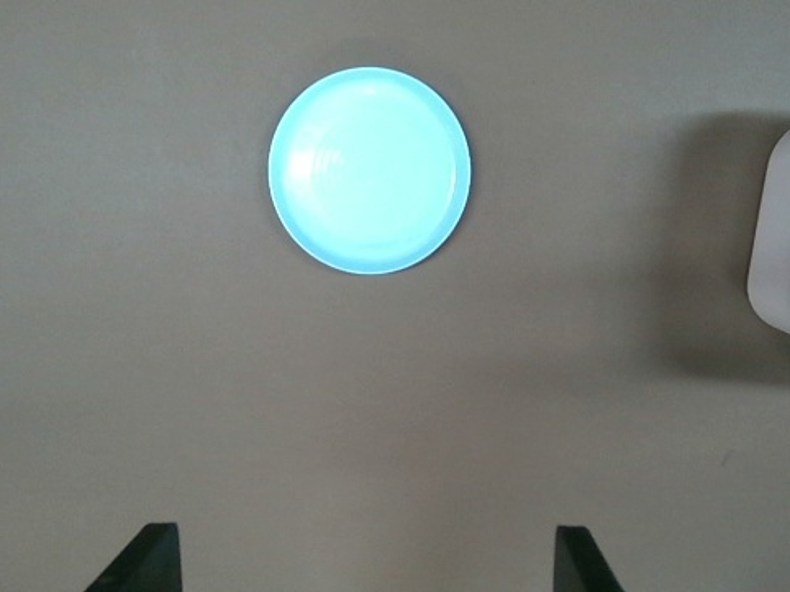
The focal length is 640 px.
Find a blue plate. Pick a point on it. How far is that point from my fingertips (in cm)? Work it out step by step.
Where the fingertips would meet: pixel (366, 562), depth ≈ 16.4 cm
Blue plate: pixel (371, 158), depth ≈ 59.0 cm
Ahead = object depth − fingertip depth = 59.0 − 16.4 = 42.6 cm
Right of the fingertips ≈ -2.3 cm
Down from the fingertips ≈ -21.4 cm
Distance = √(ahead² + right² + down²) = √(42.6² + (-2.3)² + (-21.4)²) = 47.7 cm
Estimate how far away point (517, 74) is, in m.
0.583
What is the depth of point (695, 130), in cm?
59.1
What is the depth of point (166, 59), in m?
0.582
